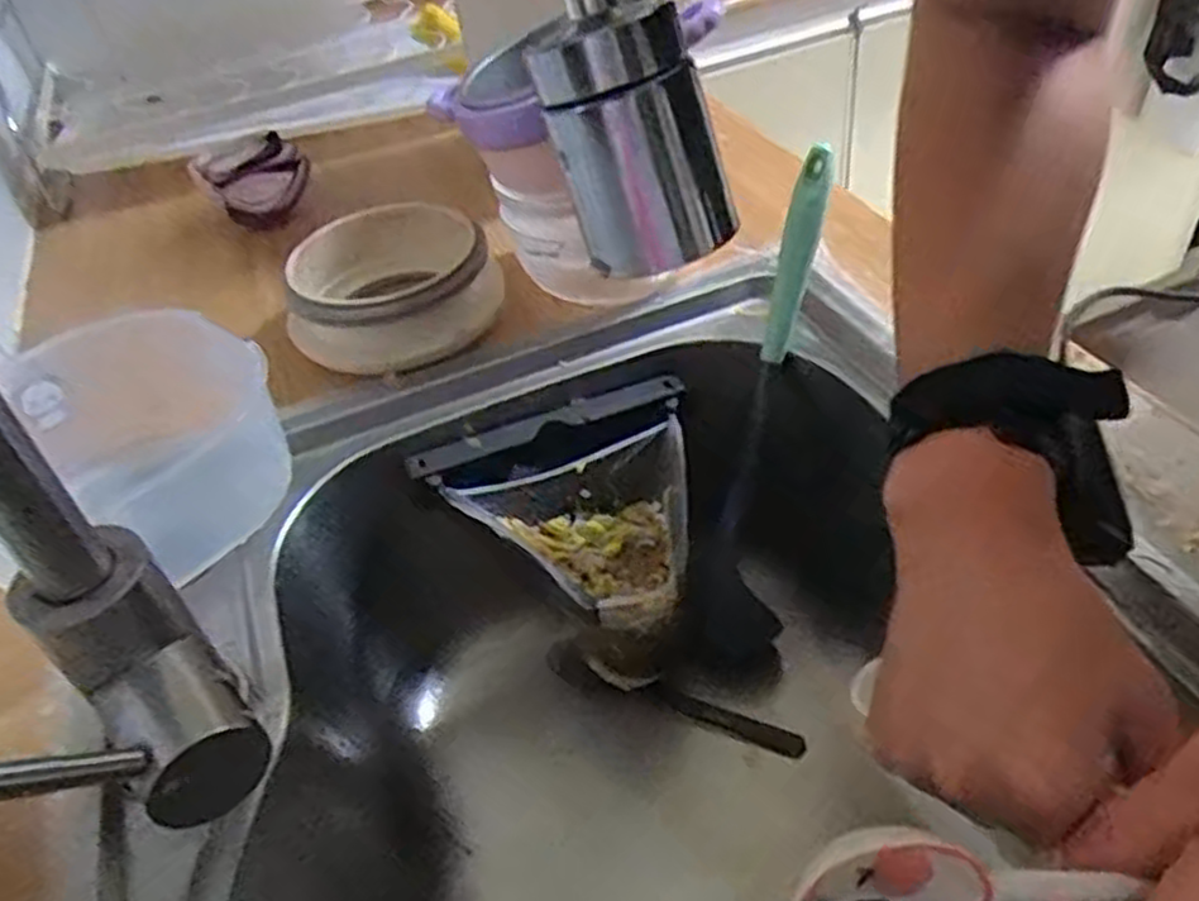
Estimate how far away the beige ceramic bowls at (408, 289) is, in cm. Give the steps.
Edges: (284, 286), (505, 286)
Actual size ~ 13.5 cm
Size in the image = 505 - 284 = 221 px
Focal length ~ 900 px
Depth = focal length * actual size / size in the image = 900 * 13.5 / 221 = 55.0 cm
